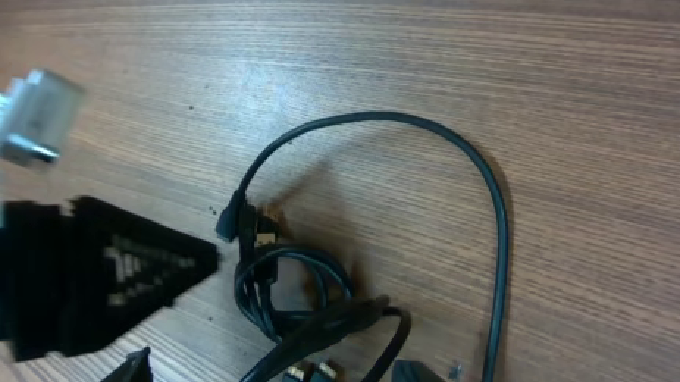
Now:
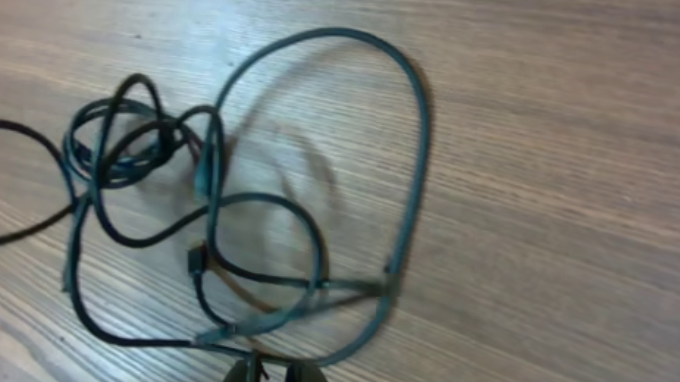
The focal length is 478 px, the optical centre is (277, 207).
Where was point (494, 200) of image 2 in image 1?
[597, 316]
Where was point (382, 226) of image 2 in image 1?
[462, 335]
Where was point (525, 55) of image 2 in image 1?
[633, 152]
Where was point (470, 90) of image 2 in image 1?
[567, 188]
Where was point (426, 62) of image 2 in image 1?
[512, 153]
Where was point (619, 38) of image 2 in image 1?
out of view
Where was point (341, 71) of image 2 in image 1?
[414, 157]
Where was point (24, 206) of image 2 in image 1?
hidden
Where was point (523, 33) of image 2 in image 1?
[631, 127]
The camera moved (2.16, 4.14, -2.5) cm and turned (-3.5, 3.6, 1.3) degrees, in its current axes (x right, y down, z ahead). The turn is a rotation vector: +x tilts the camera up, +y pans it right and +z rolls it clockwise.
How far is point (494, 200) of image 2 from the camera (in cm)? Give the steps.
In image 1: (597, 316)
Lens distortion: small
Corrected for the turn = (597, 316) rotated by (3.5, -3.6, -1.3) degrees = (554, 276)
Disparity in y = 276 - 200 = 76 px
Pixels from centre = 276 - 207 = 69 px
Depth = (focal length × move down - pixels from centre × move ahead) / disparity = (478 × 4.14 - 69 × (-2.5)) / 76 = (1978.92 - (-172.5)) / 76 = 2151.42 / 76 = 28.3 cm
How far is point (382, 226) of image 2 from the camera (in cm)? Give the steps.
In image 1: (462, 335)
Lens distortion: small
Corrected for the turn = (462, 335) rotated by (3.5, -3.6, -1.3) degrees = (428, 298)
Disparity in y = 298 - 226 = 72 px
Pixels from centre = 298 - 207 = 91 px
Depth = (focal length × move down - pixels from centre × move ahead) / disparity = (478 × 4.14 - 91 × (-2.5)) / 72 = (1978.92 - (-227.5)) / 72 = 2206.42 / 72 = 30.6 cm
